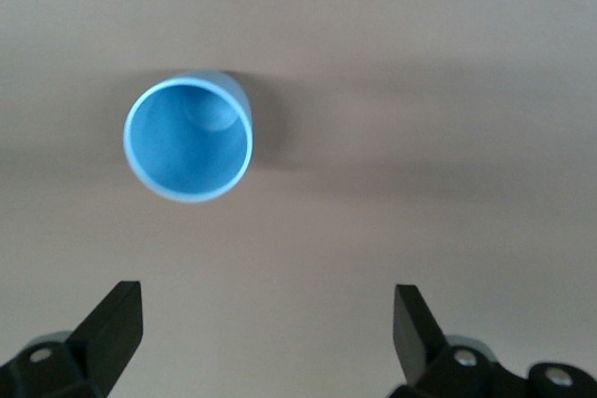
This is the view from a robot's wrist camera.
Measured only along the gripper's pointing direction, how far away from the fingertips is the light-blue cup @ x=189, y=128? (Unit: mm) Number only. 205
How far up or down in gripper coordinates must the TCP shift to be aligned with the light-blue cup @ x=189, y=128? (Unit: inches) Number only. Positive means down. -1.7
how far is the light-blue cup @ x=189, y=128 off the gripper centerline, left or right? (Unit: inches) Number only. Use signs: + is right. -3.1
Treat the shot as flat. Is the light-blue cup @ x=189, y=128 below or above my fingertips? above
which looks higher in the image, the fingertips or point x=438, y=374 the fingertips
